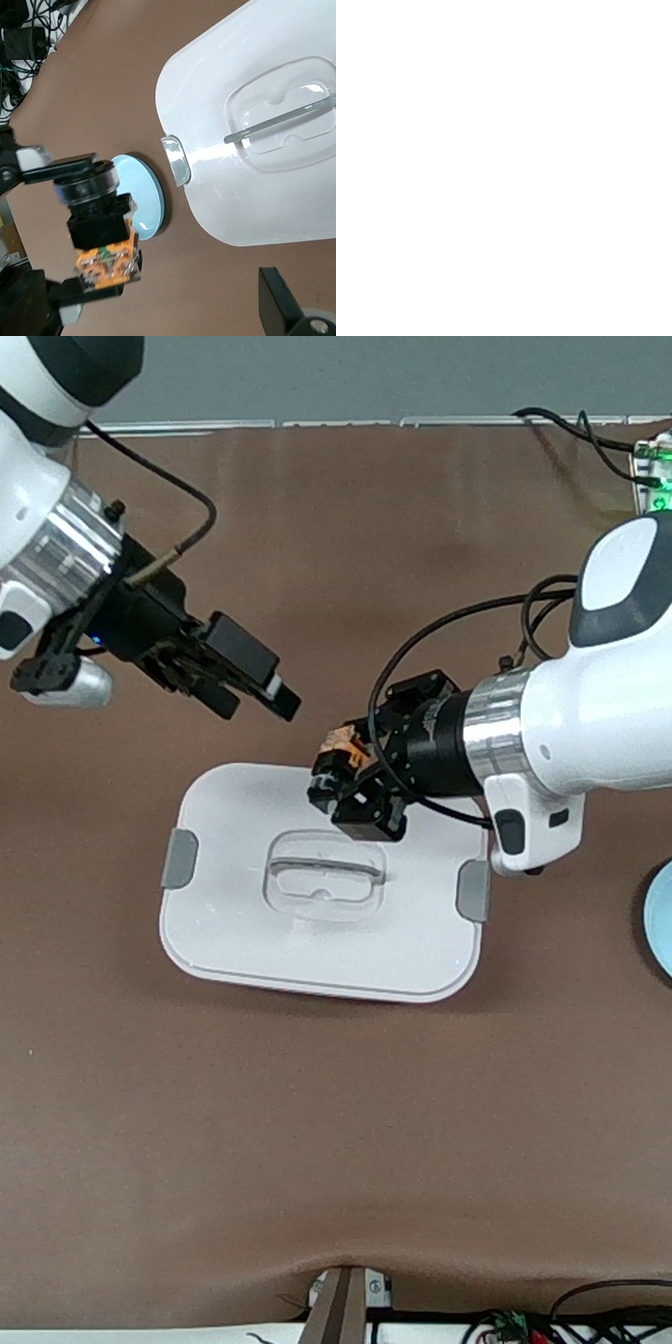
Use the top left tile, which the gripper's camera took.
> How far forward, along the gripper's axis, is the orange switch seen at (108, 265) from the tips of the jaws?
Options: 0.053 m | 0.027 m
0.053 m
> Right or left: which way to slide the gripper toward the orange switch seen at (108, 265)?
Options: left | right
left
